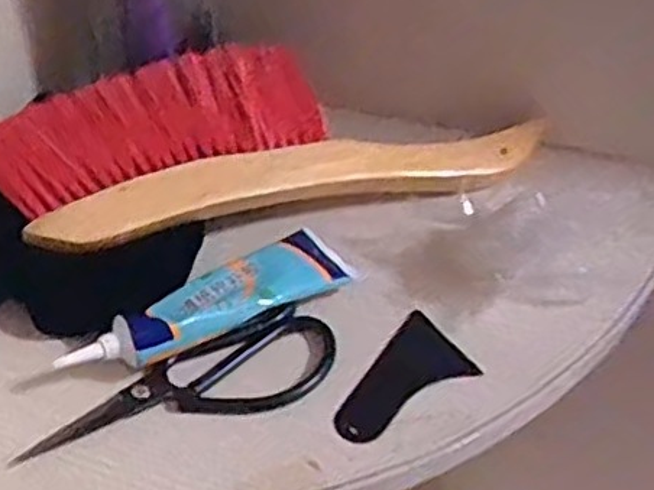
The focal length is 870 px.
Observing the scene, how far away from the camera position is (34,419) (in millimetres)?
464

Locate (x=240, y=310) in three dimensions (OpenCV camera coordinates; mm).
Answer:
(-49, 36, 494)

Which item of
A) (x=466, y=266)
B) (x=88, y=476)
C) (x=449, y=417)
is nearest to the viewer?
(x=88, y=476)

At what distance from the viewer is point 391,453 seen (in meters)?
0.469

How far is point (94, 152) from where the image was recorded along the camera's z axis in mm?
529

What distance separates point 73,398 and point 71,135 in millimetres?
164

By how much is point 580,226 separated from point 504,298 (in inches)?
2.39

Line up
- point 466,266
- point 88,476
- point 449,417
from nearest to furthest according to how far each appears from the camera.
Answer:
point 88,476 < point 449,417 < point 466,266

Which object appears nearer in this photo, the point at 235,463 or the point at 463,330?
the point at 235,463

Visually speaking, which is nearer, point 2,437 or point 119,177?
point 2,437

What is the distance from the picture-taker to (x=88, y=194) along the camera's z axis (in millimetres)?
518

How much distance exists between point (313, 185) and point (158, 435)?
188mm

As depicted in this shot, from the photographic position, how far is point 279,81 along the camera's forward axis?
1.868ft

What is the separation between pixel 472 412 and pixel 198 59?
0.882 ft

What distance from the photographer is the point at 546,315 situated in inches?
21.32

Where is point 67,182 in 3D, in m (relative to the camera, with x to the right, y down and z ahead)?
(-0.156, -0.039, 0.516)

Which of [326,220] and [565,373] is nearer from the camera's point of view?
[565,373]

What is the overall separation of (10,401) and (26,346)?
0.133ft

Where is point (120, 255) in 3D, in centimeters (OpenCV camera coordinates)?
(-12.8, 0.5, 53.6)

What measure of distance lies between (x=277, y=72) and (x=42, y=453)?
0.907ft

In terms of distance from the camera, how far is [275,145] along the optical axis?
0.573 metres

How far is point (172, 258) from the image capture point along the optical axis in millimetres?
539

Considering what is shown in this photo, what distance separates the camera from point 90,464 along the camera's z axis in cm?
44.5
